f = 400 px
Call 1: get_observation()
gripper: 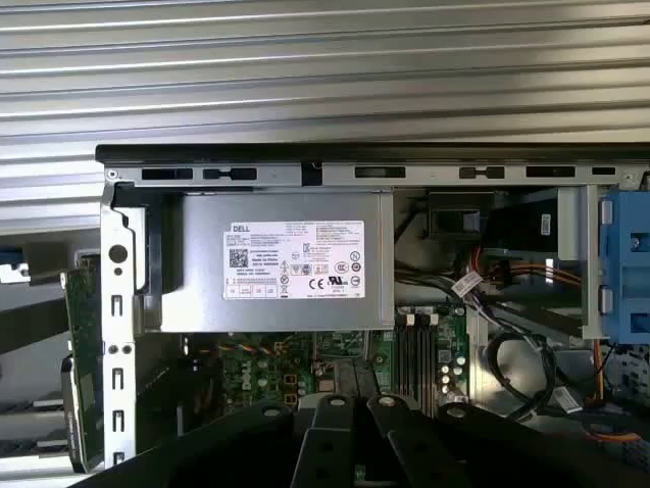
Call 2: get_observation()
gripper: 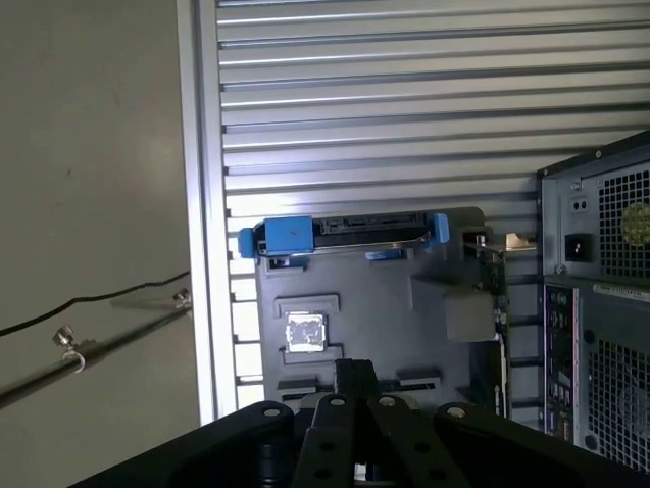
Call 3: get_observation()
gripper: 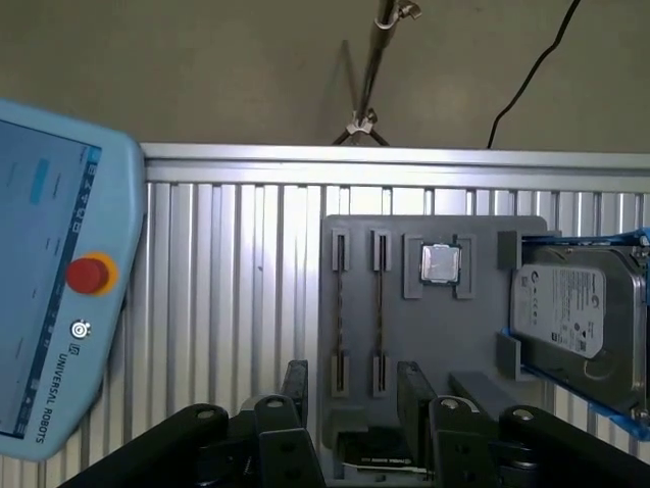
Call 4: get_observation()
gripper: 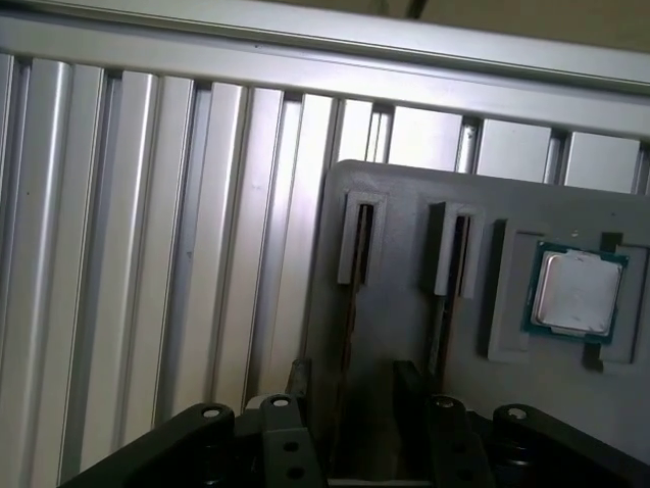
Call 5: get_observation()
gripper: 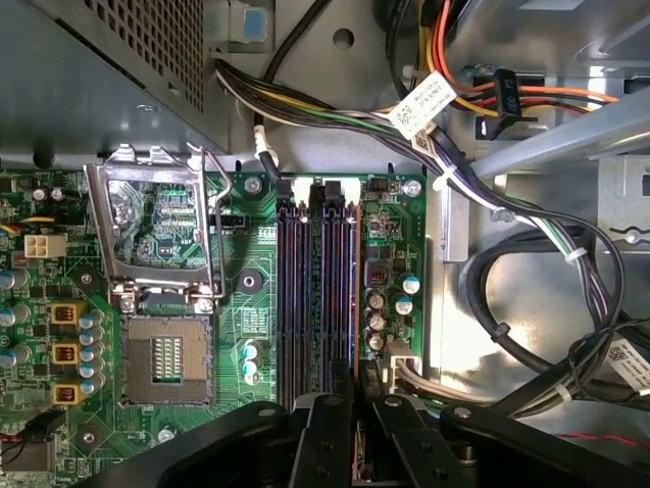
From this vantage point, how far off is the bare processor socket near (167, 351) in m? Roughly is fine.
0.19 m
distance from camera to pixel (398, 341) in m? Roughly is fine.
0.18 m
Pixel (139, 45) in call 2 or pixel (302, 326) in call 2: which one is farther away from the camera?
Pixel (139, 45) in call 2
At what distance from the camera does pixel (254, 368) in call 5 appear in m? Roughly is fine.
0.18 m
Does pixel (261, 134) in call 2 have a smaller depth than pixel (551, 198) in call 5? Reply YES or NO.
NO
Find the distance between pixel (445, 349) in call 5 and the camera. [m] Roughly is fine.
0.20 m
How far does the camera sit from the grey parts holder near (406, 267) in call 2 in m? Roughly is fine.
0.37 m
